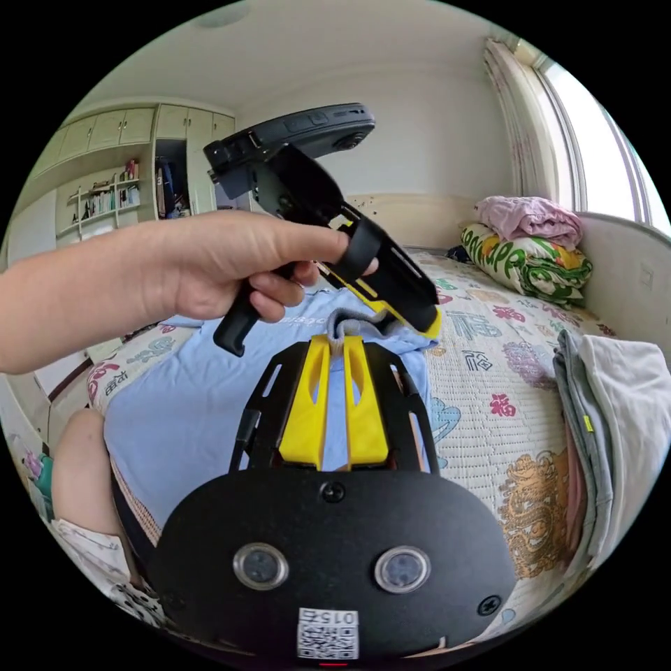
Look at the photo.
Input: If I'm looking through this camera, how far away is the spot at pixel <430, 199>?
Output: ~354 centimetres
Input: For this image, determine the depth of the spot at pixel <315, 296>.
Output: ~141 centimetres
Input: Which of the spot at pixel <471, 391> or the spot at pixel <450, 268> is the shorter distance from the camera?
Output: The spot at pixel <471, 391>
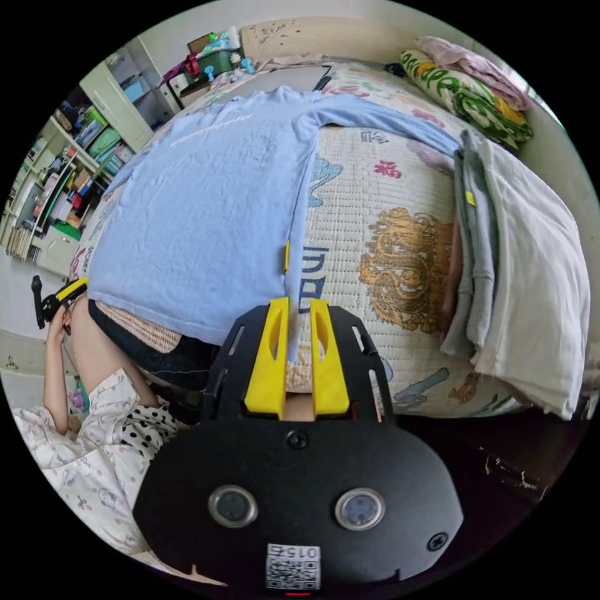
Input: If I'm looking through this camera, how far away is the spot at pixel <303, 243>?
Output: ~48 centimetres
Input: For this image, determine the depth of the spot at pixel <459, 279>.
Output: ~32 centimetres
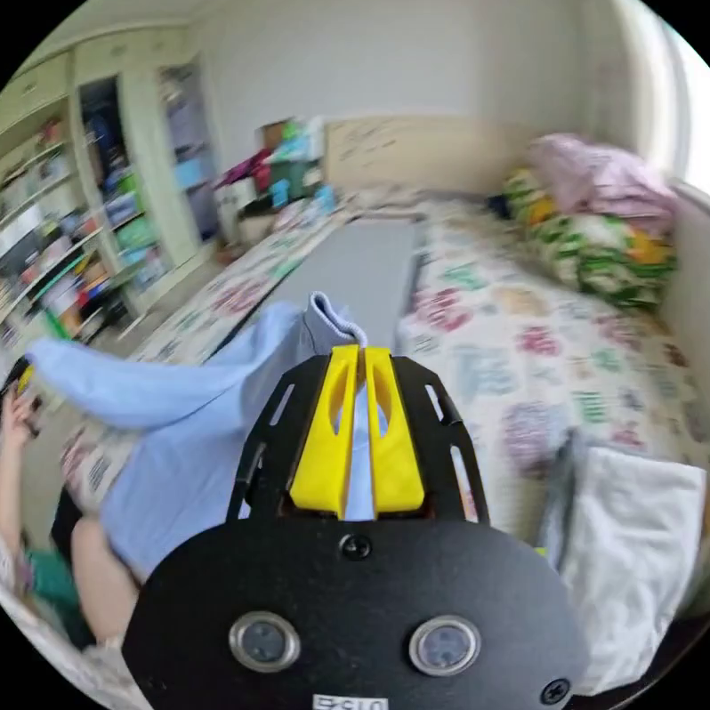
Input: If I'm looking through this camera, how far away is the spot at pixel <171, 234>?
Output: ~434 centimetres
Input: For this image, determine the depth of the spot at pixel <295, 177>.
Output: ~372 centimetres
